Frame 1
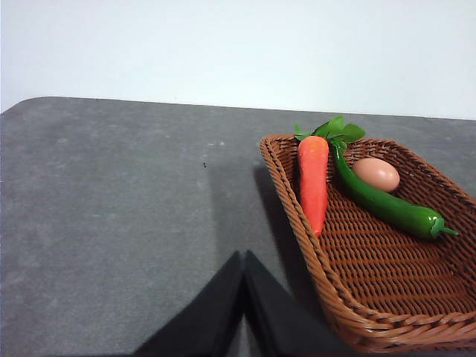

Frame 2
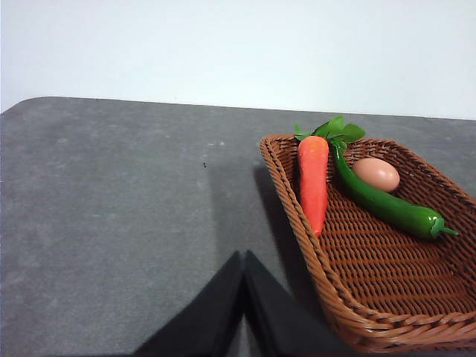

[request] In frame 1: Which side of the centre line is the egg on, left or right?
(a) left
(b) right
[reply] b
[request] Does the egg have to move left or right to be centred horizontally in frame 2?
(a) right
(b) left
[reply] b
